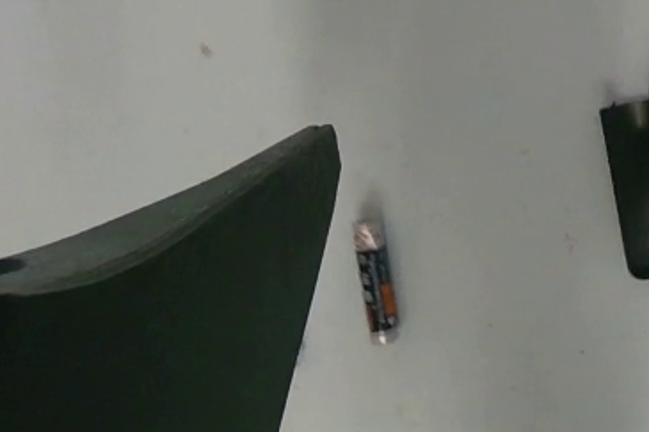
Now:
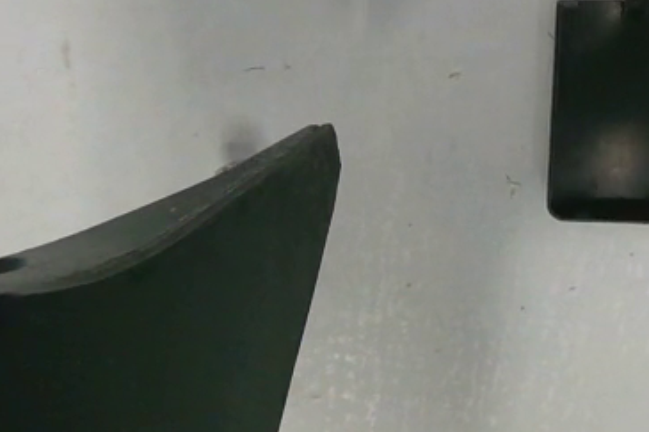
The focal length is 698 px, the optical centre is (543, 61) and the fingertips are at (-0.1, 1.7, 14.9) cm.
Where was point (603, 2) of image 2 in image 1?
[636, 103]
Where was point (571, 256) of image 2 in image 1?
out of view
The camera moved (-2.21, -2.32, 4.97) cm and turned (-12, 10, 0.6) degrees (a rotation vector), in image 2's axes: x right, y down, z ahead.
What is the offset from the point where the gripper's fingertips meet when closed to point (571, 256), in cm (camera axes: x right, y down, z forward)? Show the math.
Same point in image 1: out of view, so can't triangulate
Depth by eye ≈ 18.7 cm
Right of the camera = (x − centre x) × depth ÷ focal length = (571 − 543) × 18.7 ÷ 698 = 0.8 cm
Down from the camera = (y − centre y) × depth ÷ focal length = (256 − 61) × 18.7 ÷ 698 = 5.2 cm
From the fingertips = (right, down, depth) − fingertips = (0.8, 5.2, 18.7) − (-0.1, 1.7, 14.9) = (0.9, 3.5, 3.8) cm
Between the fingers? no
